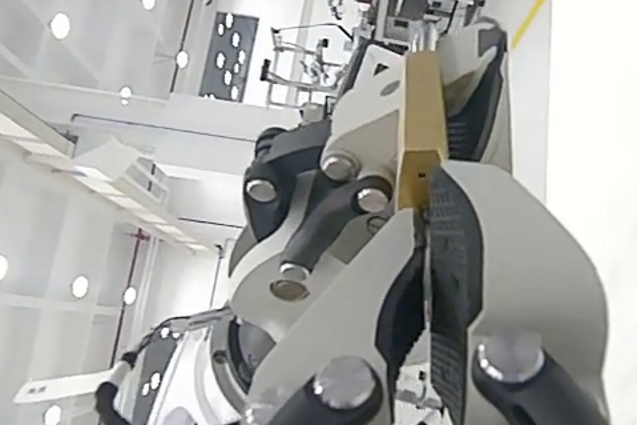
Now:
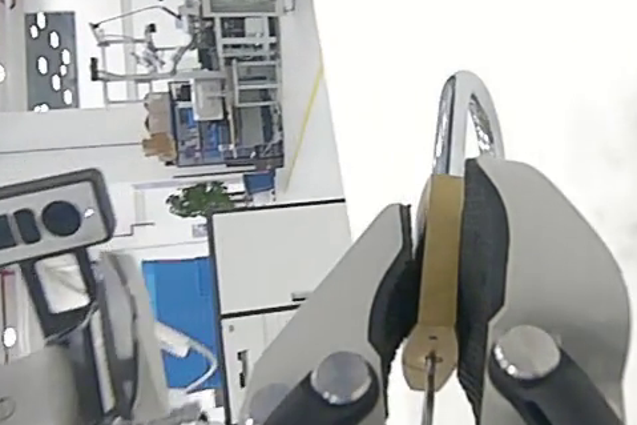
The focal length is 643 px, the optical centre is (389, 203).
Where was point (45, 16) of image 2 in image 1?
[233, 18]
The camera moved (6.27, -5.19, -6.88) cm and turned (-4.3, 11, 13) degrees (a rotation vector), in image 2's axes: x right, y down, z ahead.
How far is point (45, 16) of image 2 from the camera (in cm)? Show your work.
Match in image 1: (233, 18)
Lens distortion: too large to triangulate
Estimated depth ≈ 564.8 cm
